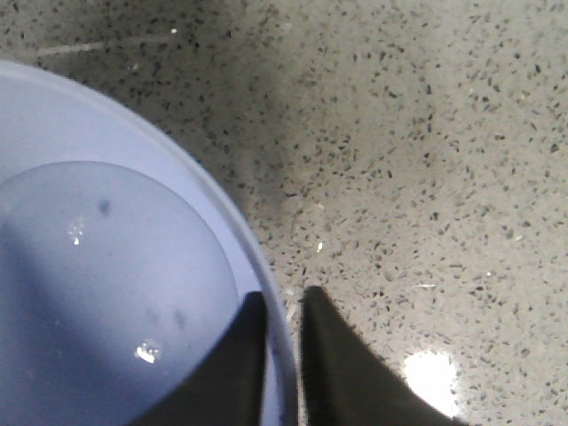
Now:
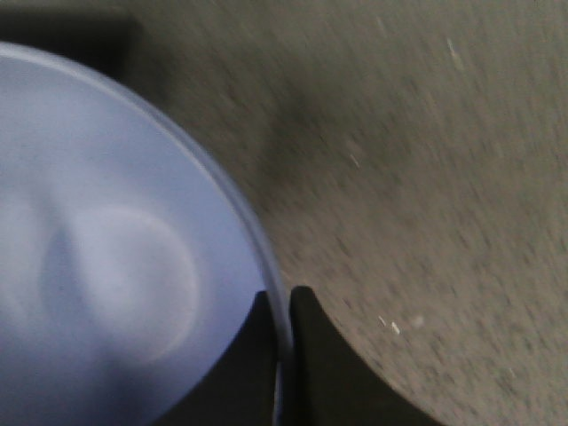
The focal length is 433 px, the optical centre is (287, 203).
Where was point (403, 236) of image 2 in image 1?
[301, 106]
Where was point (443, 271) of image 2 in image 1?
[367, 145]
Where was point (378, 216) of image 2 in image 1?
[259, 84]
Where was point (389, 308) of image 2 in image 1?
[299, 216]
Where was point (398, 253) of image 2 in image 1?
[299, 133]
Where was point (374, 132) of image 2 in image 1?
out of view
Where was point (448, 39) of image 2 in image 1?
out of view
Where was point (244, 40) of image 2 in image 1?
out of view
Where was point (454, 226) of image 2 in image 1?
[374, 75]
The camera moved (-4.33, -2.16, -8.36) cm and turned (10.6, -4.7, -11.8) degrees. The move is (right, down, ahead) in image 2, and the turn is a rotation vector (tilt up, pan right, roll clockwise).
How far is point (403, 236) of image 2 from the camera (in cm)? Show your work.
In image 1: (301, 106)
Lens distortion: small
Corrected for the turn = (301, 106) rotated by (-10.6, 4.7, 11.8) degrees = (347, 195)
Disparity in x = 347 - 403 = -56 px
Pixels from centre = 347 - 287 = 60 px
Depth = (focal length × move right - pixels from centre × move ahead) / disparity = (433 × (-4.33) - 60 × (-8.36)) / (-56) = (-1874.89 - (-501.6)) / (-56) = -1373.29 / (-56) = 24.5 cm
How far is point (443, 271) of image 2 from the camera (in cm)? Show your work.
In image 1: (367, 145)
Lens distortion: small
Corrected for the turn = (367, 145) rotated by (-10.6, 4.7, 11.8) degrees = (406, 246)
Disparity in x = 406 - 443 = -37 px
Pixels from centre = 406 - 287 = 119 px
Depth = (focal length × move right - pixels from centre × move ahead) / disparity = (433 × (-4.33) - 119 × (-8.36)) / (-37) = (-1874.89 - (-994.84)) / (-37) = -880.05 / (-37) = 23.8 cm
